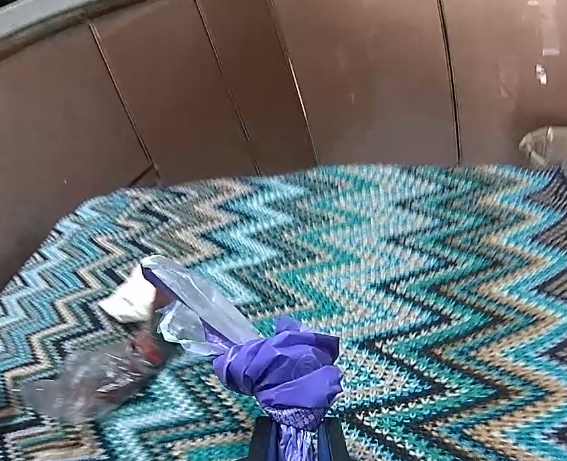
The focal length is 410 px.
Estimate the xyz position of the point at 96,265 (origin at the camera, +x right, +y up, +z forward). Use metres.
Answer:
(-0.178, -0.026, 0.362)

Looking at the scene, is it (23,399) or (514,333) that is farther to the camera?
(23,399)

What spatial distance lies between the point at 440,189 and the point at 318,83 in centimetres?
94.0

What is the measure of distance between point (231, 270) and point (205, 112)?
0.65 meters

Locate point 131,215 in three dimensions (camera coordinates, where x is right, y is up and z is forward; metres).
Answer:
(-0.159, 0.021, 0.411)

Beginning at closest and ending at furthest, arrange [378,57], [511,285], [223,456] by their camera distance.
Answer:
[223,456] < [511,285] < [378,57]

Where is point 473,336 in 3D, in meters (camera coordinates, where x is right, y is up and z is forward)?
(0.096, -0.050, 0.185)

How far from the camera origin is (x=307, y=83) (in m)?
1.16

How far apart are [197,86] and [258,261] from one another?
2.162 feet

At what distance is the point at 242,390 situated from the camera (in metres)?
0.13

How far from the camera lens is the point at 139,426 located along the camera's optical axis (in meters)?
0.19

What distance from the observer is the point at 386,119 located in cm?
112.1

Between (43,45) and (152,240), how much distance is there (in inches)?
16.83

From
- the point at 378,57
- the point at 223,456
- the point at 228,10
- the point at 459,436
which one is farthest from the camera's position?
the point at 378,57

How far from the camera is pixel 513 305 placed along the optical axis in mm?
192

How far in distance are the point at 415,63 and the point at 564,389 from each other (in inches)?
39.80

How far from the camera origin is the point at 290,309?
0.778ft

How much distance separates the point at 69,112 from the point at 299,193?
448 millimetres

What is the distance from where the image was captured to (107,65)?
624 mm

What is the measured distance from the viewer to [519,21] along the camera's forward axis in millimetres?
775

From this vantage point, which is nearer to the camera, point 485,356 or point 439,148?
point 485,356

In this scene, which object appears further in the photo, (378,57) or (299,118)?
(299,118)

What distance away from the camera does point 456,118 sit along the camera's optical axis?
101.5cm
